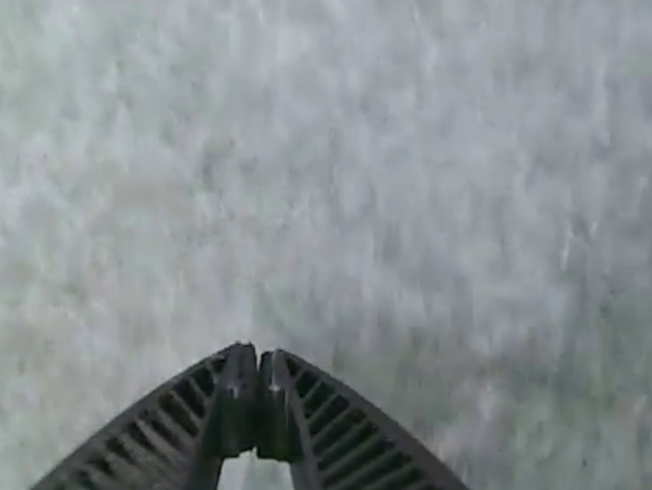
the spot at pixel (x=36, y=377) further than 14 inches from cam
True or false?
False.
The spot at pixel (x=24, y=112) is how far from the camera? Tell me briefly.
Estimated at 6.7 inches.
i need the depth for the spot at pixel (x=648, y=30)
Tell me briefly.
6.7 inches.
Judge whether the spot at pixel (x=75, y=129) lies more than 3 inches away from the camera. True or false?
True.
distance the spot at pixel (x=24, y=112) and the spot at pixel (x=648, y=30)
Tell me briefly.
Around 5.9 inches, point to point.
